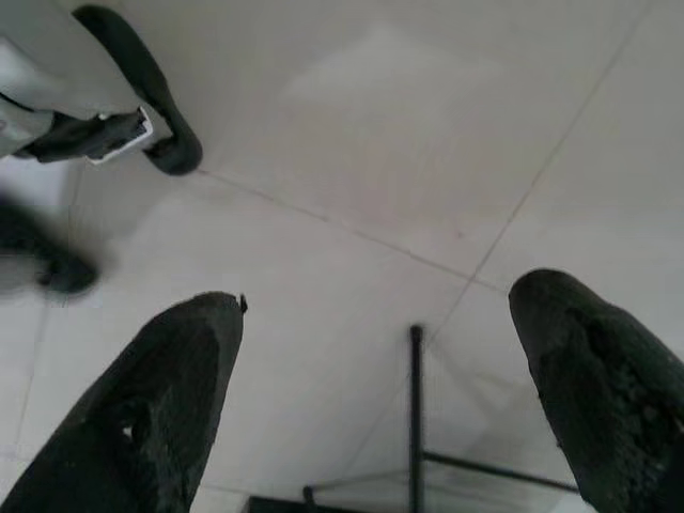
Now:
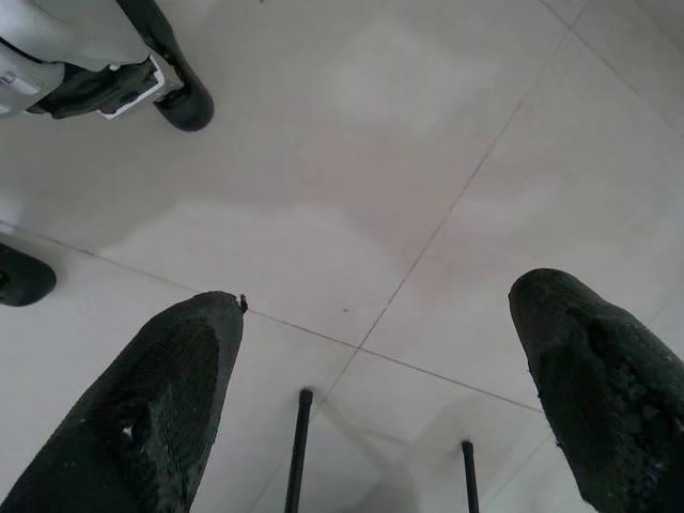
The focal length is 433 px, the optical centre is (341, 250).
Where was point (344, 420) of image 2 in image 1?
[453, 361]
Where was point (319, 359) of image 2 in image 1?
[430, 294]
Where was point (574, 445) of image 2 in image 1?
on the gripper
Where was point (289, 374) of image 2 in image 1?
[400, 310]
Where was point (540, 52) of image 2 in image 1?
out of view
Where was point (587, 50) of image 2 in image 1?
out of view
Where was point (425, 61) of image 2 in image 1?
out of view
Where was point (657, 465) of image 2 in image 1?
on the gripper
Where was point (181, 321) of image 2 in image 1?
on the gripper
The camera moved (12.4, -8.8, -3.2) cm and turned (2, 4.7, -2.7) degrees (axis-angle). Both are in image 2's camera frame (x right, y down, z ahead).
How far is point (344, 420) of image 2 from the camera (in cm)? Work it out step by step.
Match in image 1: (453, 361)
Lens distortion: small
Corrected for the turn = (453, 361) rotated by (-2, -4.7, 2.7) degrees = (411, 380)
Parallax in x = 411 - 344 = 67 px
Pixels from centre = 411 - 341 = 70 px
Depth = (focal length * move right - pixels from centre * move ahead) / parallax = (433 * 12.4 - 70 * (-3.2)) / 67 = (5369.2 - (-224)) / 67 = 5593.2 / 67 = 83.5 cm
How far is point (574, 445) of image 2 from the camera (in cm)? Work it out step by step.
Match in image 1: it moves with the camera, so can't triangulate
Estimated depth ≈ 7.4 cm
